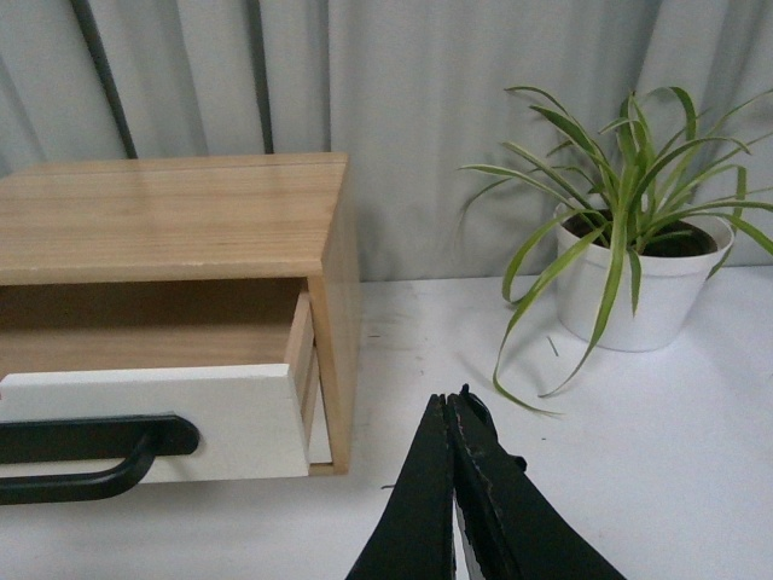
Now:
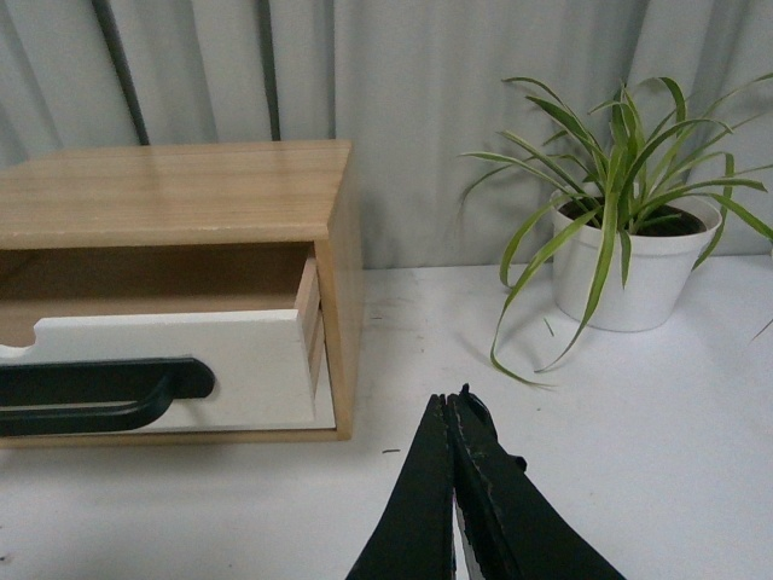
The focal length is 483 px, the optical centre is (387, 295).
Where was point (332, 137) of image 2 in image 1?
[327, 148]
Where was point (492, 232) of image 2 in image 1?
[493, 244]
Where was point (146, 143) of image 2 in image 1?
[133, 154]
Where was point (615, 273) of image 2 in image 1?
[624, 295]
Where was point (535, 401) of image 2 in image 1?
[540, 429]
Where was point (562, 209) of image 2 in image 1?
[566, 224]
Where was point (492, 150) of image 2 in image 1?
[494, 162]
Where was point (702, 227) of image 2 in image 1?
[712, 245]
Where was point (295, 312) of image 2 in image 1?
[286, 367]
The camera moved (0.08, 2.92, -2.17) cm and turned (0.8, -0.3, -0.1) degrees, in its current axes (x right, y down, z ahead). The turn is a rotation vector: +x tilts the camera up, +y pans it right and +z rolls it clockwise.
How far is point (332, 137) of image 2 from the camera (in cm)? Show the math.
In image 1: (327, 148)
Lens distortion: small
Without the rotation = (327, 148) rotated by (-0.8, 0.3, 0.1) degrees = (330, 155)
Parallax in y = 155 - 137 = 18 px
Pixels from centre = 155 - 295 = -140 px
Depth = (focal length × move down - pixels from centre × move ahead) / parallax = (483 × 2.92 - (-140) × (-2.17)) / 18 = (1410.36 - 303.8) / 18 = 1106.56 / 18 = 61.5 cm
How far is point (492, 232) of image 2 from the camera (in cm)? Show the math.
In image 1: (493, 244)
Lens distortion: small
Without the rotation = (493, 244) rotated by (-0.8, 0.3, 0.1) degrees = (496, 251)
Parallax in y = 251 - 232 = 19 px
Pixels from centre = 251 - 295 = -44 px
Depth = (focal length × move down - pixels from centre × move ahead) / parallax = (483 × 2.92 - (-44) × (-2.17)) / 19 = (1410.36 - 95.48) / 19 = 1314.88 / 19 = 69.2 cm
